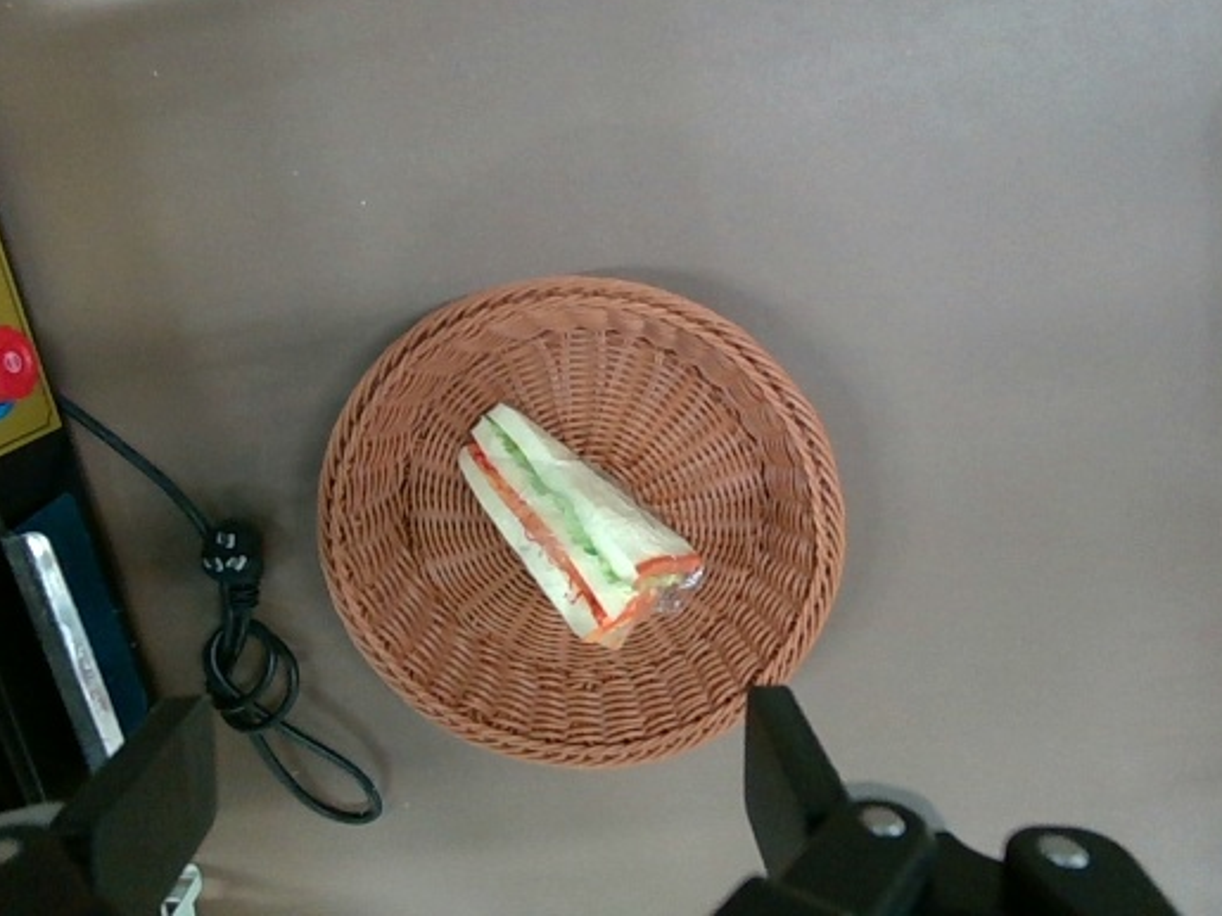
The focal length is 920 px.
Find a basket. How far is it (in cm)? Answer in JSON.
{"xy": [437, 611], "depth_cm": 56.3}
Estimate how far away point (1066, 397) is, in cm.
53.2
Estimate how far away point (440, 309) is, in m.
0.49
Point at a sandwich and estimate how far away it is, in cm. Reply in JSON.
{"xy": [573, 520], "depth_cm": 46.5}
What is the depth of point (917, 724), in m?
0.58
